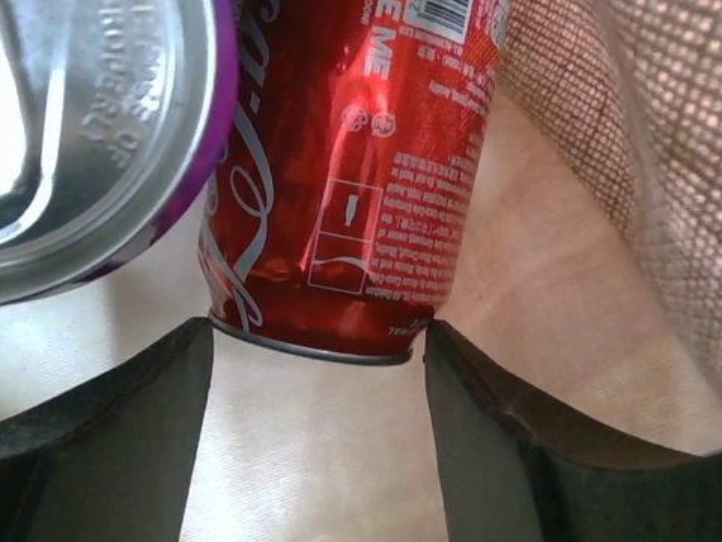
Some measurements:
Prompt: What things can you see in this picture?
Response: I can see a red Coca-Cola can, the silver top of another can with a purple edge, some woven-looking brownish material, and two dark gripper fingers.

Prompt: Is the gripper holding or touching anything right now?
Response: Its two dark fingers are on either side of the end of a red Coca-Cola can and seem to be touching or gripping it.

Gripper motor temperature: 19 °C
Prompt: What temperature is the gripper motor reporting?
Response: 19 °C

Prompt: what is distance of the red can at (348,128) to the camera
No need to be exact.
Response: 113 millimetres

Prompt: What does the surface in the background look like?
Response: It is a pale, smooth surface that looks whitish on the left and tan or peach on the right.

